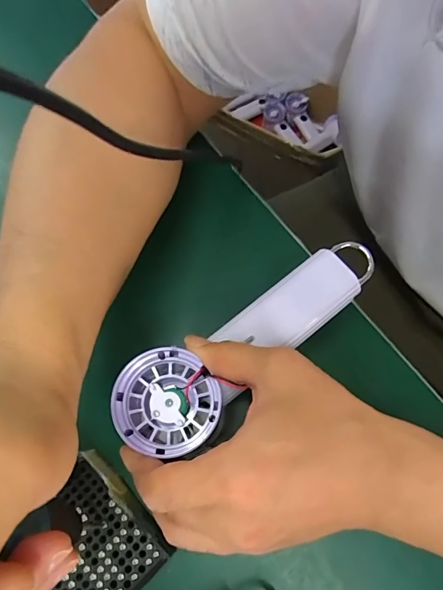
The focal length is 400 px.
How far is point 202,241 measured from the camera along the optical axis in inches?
12.38

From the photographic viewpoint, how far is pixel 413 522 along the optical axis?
0.186m

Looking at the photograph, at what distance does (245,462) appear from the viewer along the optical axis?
0.166m

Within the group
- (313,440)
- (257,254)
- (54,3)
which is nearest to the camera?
(313,440)

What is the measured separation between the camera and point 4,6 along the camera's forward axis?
48.6 centimetres

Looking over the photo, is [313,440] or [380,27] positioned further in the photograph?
[380,27]

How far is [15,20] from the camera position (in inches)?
19.75

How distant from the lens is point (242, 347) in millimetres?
214

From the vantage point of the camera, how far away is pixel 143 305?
30.0 centimetres

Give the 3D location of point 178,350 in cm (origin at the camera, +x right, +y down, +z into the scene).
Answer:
(-2.5, 3.5, 23.6)

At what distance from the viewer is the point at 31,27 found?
512 millimetres

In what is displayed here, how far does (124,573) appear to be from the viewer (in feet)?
0.751

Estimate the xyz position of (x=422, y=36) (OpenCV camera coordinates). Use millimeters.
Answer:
(110, -137, 234)

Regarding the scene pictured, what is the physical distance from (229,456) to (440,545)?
0.131 m

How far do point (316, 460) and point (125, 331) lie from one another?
0.569 ft

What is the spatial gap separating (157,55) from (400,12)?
0.138 m

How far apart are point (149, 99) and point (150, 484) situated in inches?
8.85

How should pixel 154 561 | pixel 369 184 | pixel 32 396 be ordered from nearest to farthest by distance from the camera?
pixel 32 396 < pixel 154 561 < pixel 369 184

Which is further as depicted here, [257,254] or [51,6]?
[51,6]

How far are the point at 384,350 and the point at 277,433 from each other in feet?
0.461

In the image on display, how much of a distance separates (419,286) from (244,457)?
31.6cm

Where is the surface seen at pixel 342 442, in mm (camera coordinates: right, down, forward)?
(56, 69, 175)

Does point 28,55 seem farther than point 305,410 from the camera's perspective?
Yes
